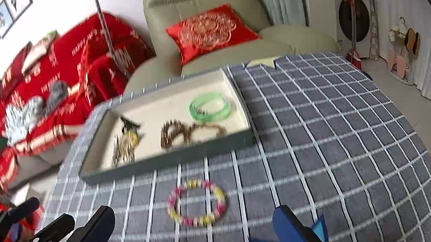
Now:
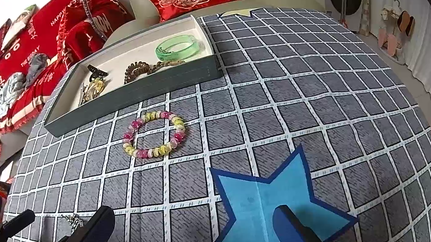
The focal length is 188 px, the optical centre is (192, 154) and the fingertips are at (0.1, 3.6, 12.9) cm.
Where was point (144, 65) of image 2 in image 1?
[180, 125]
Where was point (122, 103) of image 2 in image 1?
[161, 165]
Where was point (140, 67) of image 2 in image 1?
[176, 127]
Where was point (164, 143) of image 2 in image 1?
[207, 213]
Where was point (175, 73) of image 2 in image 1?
[213, 144]
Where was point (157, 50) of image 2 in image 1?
[190, 109]
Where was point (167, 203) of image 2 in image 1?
out of view
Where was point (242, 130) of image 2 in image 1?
[275, 202]
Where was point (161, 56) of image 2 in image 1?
[194, 116]
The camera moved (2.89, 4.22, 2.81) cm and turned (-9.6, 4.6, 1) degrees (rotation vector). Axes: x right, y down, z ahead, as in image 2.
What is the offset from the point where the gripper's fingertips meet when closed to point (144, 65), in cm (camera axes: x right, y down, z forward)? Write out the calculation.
Match in image 1: (180, 125)
Lens distortion: too large to triangulate
Depth ≈ 26.7 cm
Right of the camera ≈ -7.6 cm
Down from the camera ≈ -14.1 cm
From the fingertips = (right, down, depth) - fingertips = (-7.6, -14.1, 26.7) - (0.1, 3.6, 12.9) = (-7.7, -17.7, 13.8) cm
Would closing now pinch that exact spot? no
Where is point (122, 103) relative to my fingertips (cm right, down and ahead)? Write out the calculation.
Match in image 1: (161, 165)
Lens distortion: too large to triangulate
Depth ≈ 23.5 cm
Right of the camera ≈ -9.5 cm
Down from the camera ≈ -6.8 cm
From the fingertips = (right, down, depth) - fingertips = (-9.5, -6.8, 23.5) - (0.1, 3.6, 12.9) = (-9.6, -10.4, 10.6) cm
Would closing now pinch that exact spot? no
